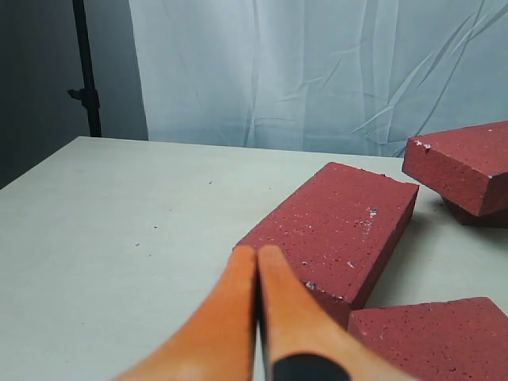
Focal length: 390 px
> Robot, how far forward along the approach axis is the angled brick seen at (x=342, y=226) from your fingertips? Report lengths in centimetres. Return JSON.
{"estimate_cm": 26.0}
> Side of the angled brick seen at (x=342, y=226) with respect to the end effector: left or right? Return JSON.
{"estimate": "right"}
